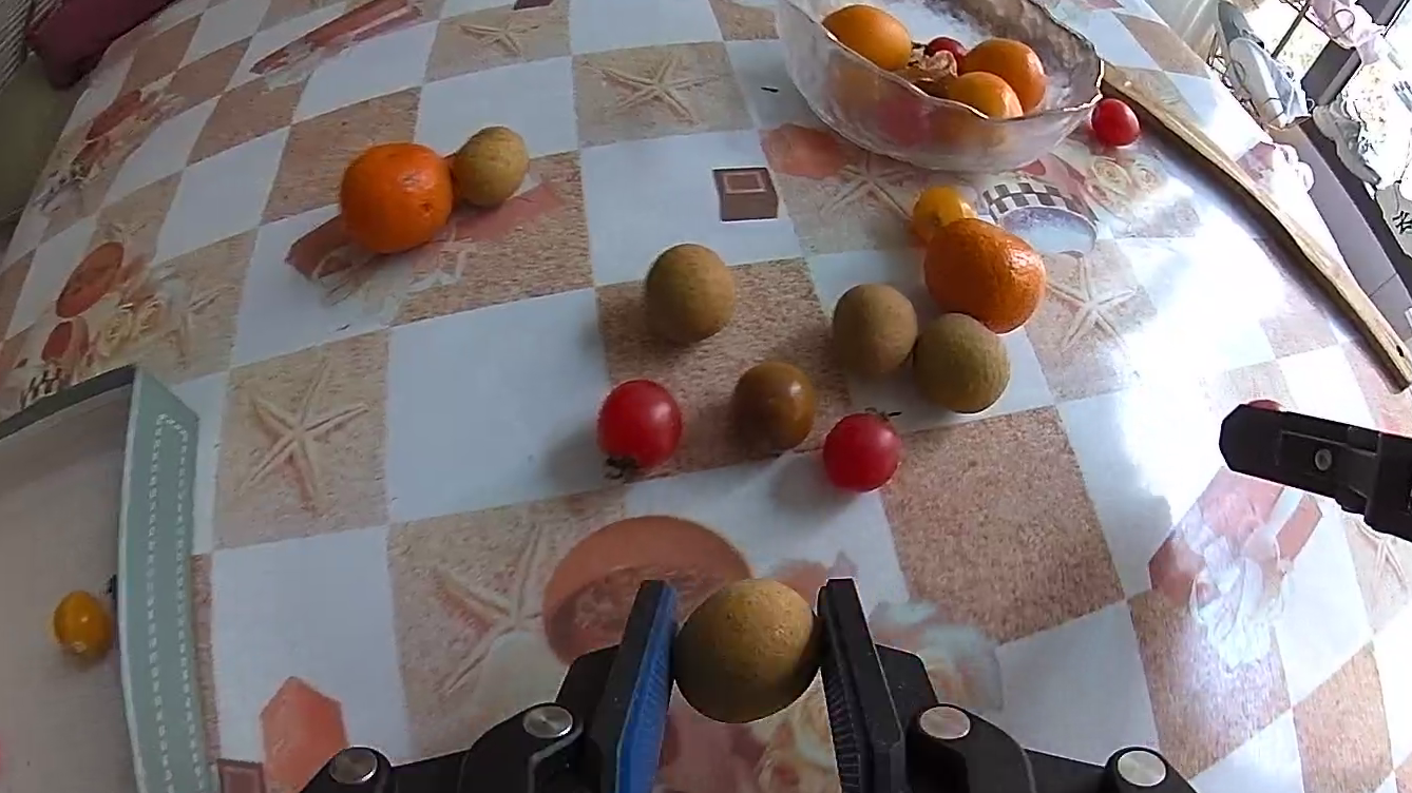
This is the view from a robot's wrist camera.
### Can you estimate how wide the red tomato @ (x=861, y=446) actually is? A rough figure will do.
2 cm

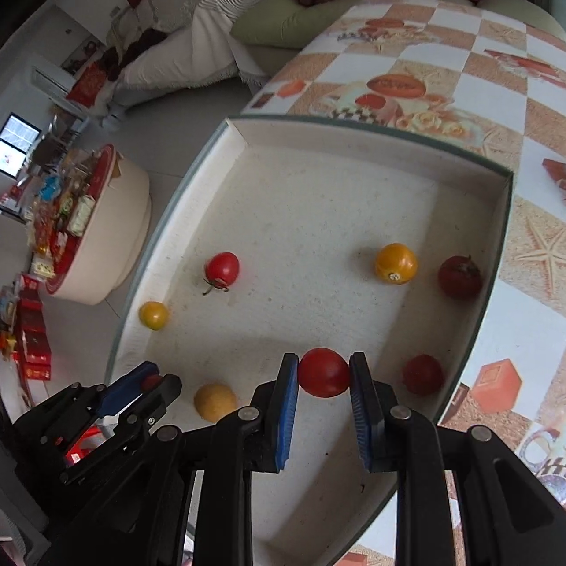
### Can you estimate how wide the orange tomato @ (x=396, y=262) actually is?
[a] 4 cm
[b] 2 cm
b

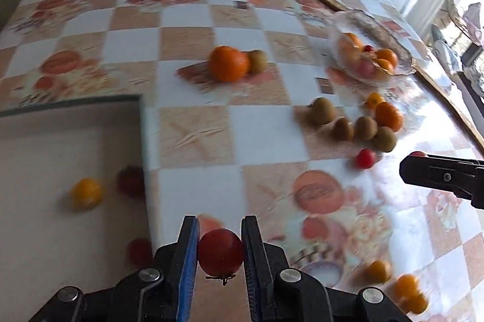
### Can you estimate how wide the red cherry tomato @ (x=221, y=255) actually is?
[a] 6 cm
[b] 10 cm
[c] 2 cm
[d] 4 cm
c

